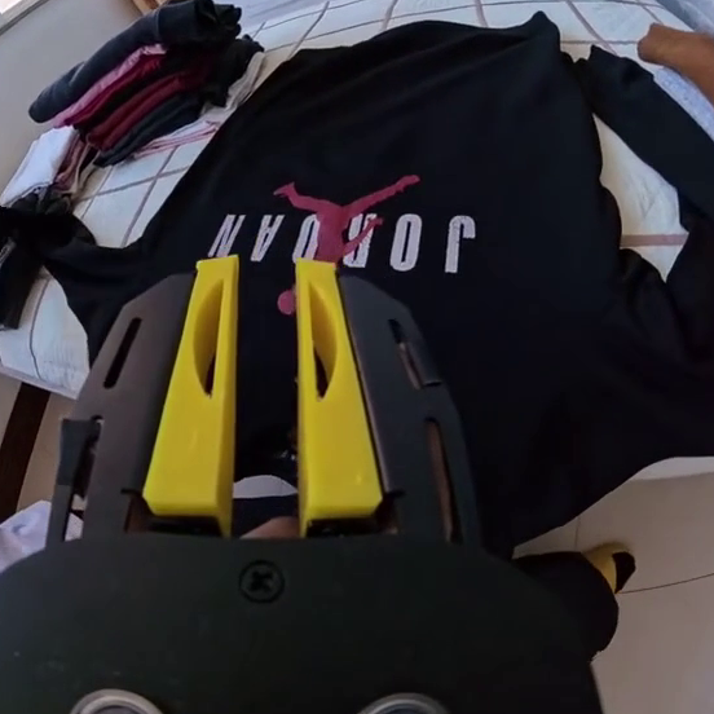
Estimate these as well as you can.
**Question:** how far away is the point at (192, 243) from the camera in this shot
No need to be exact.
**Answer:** Measured from the camera, the point at (192, 243) is 380 mm away.

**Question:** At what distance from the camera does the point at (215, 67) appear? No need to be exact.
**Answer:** The point at (215, 67) has a depth from the camera of 444 mm.

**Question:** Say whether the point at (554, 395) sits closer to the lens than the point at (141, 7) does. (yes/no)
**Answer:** Yes.

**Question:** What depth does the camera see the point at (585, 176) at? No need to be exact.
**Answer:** The point at (585, 176) appears at a camera distance of 276 mm.

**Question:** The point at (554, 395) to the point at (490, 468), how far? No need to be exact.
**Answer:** The actual distance between the point at (554, 395) and the point at (490, 468) is close to 70 mm.

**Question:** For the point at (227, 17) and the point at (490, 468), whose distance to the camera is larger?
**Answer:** As for the point at (227, 17) and the point at (490, 468), the farther away is the point at (227, 17).

